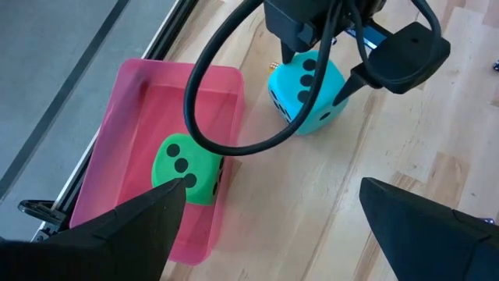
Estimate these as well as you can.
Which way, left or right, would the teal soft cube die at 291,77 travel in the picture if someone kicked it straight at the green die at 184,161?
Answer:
left
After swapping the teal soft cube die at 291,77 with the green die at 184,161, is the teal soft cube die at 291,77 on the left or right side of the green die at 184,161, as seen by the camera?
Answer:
left
